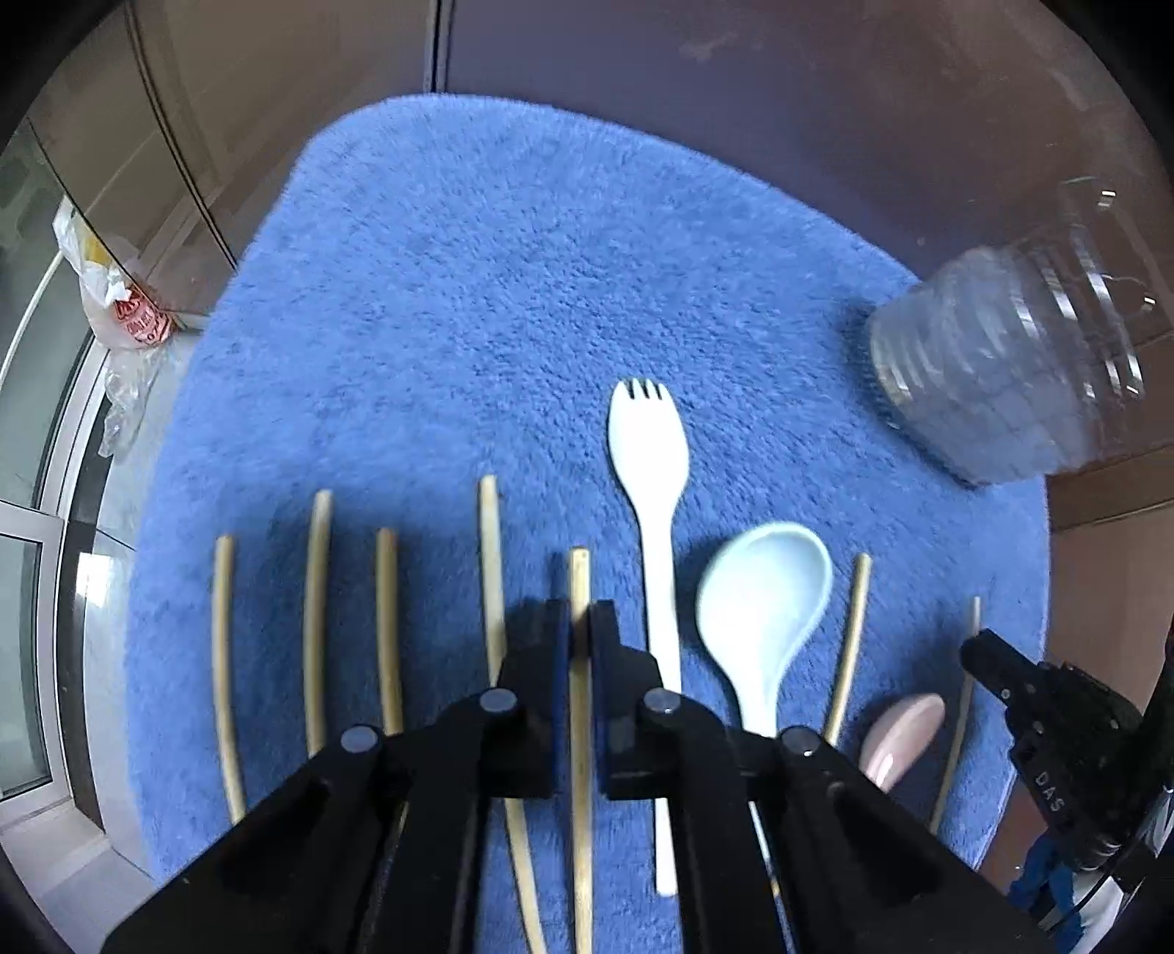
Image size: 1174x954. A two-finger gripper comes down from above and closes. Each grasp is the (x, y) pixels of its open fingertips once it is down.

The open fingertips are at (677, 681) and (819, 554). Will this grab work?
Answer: Yes

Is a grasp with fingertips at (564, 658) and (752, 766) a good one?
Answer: No

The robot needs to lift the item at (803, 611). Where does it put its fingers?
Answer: [[653, 687], [824, 533]]

